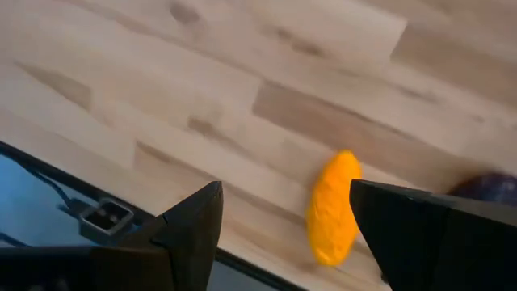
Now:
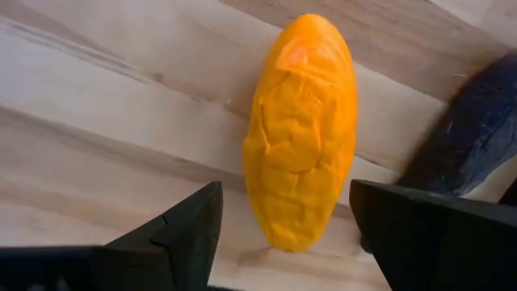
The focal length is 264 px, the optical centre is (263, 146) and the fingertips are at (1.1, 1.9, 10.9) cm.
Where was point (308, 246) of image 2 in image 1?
[336, 265]
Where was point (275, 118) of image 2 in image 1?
[319, 202]
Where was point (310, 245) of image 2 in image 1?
[336, 264]
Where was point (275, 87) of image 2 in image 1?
[320, 189]
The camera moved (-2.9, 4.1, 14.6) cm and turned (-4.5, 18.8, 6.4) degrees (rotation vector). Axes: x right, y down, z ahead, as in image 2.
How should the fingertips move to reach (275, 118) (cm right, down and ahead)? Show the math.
In image 1: (319, 202)
Lens distortion: small
Corrected for the turn = (319, 202) rotated by (4.5, -18.8, -6.4) degrees = (236, 178)
Parallax in y = 178 - 118 = 60 px
Pixels from centre = 178 - 146 = 32 px
Depth = (focal length * move down - pixels from centre * move ahead) / parallax = (264 * 4.1 - 32 * 14.6) / 60 = (1082.4 - 467.2) / 60 = 615.2 / 60 = 10.3 cm
Right of the camera = (x - centre x) * depth / focal length = (275 - 263) * 10.3 / 264 = 0.5 cm
Down from the camera = (y - centre y) * depth / focal length = (118 - 146) * 10.3 / 264 = -1.1 cm
Offset = (right, down, depth) - fingertips = (0.5, -1.1, 10.3) - (1.1, 1.9, 10.9) = (-0.6, -3.0, -0.6) cm
Is that point where the fingertips would close? no
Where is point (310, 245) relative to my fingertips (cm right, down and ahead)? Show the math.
In image 1: (336, 264)
Lens distortion: small
Corrected for the turn = (336, 264) rotated by (4.5, -18.8, -6.4) degrees = (258, 232)
Parallax in x = 258 - 310 = -52 px
Pixels from centre = 258 - 263 = -5 px
Depth = (focal length * move right - pixels from centre * move ahead) / parallax = (264 * (-2.9) - (-5) * 14.6) / (-52) = (-765.6 - (-73)) / (-52) = -692.6 / (-52) = 13.3 cm
Right of the camera = (x - centre x) * depth / focal length = (310 - 263) * 13.3 / 264 = 2.4 cm
Down from the camera = (y - centre y) * depth / focal length = (245 - 146) * 13.3 / 264 = 5.0 cm
Offset = (right, down, depth) - fingertips = (2.4, 5.0, 13.3) - (1.1, 1.9, 10.9) = (1.3, 3.1, 2.4) cm
Is that point where the fingertips would close? no
